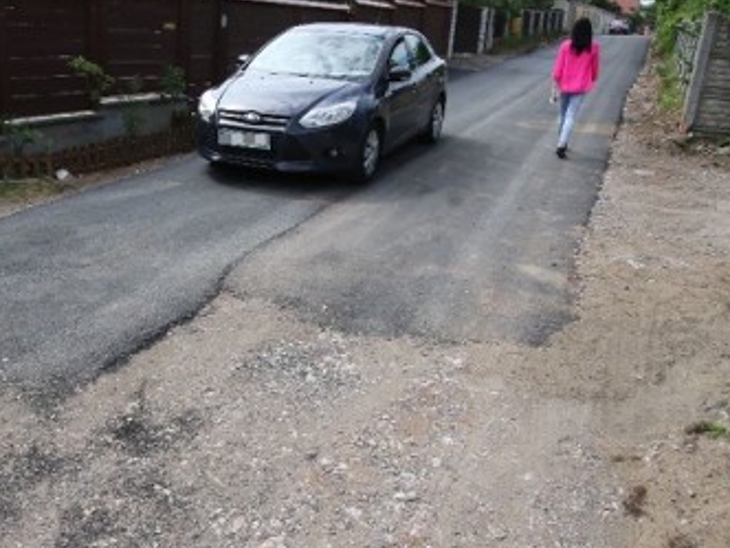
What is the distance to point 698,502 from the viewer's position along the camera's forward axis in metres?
3.37

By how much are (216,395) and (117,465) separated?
748 mm

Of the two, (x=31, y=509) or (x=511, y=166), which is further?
(x=511, y=166)

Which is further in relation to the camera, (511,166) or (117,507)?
(511,166)

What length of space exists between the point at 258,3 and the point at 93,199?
263 inches

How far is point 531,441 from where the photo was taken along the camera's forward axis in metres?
3.74

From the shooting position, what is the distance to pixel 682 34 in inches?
710

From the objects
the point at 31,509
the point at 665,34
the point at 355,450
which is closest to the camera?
the point at 31,509

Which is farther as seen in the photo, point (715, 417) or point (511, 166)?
point (511, 166)

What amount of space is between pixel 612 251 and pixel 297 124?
3.27 metres

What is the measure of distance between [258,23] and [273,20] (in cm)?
62

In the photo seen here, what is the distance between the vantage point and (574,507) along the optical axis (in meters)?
3.29

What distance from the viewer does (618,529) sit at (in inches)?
125

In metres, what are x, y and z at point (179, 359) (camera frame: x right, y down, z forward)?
(-1.05, 0.48, 4.13)

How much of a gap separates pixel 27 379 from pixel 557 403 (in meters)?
2.77

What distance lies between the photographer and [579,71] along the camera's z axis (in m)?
10.7

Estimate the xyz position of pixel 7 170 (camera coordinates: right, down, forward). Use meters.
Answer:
(-3.99, -1.15, 7.90)

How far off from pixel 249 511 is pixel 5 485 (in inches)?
40.2

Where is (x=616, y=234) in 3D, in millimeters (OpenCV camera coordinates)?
(2297, -376, 7428)

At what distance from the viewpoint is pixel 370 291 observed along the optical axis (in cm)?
540

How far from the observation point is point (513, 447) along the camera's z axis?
3.67 m

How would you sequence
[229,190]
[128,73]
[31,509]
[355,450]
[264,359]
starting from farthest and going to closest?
[128,73] > [229,190] > [264,359] > [355,450] > [31,509]

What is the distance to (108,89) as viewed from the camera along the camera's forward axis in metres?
9.56
